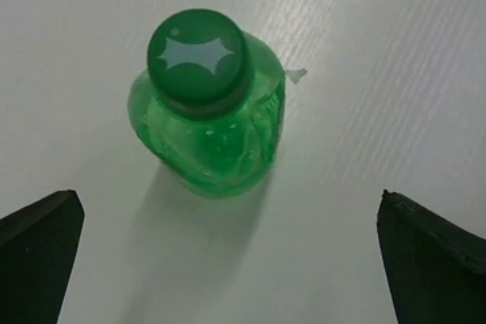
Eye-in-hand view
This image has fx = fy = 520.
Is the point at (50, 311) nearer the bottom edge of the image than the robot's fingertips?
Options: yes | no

yes

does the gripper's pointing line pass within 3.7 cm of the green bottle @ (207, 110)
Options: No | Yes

Yes

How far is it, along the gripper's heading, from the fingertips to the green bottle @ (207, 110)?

2.2 cm.

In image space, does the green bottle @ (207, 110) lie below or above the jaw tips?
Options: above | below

above

